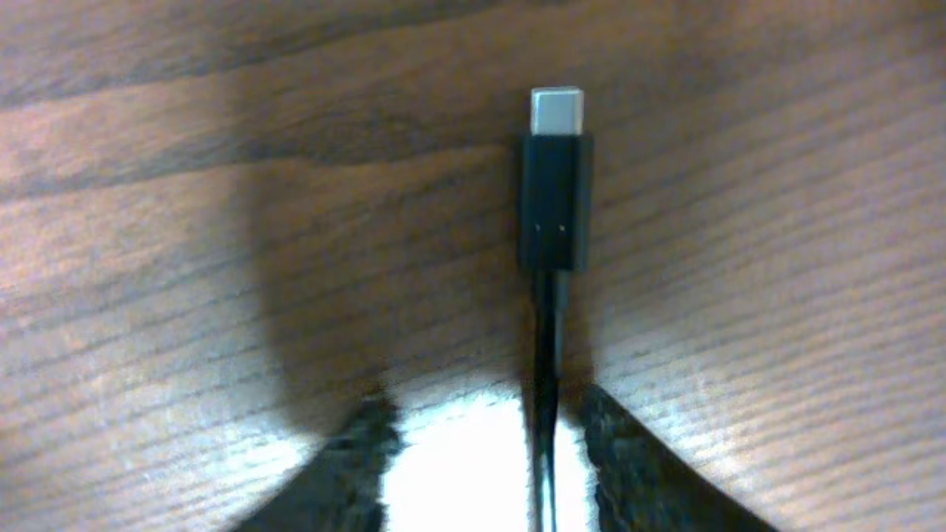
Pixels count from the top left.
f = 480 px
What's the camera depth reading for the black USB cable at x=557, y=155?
7.7 cm.
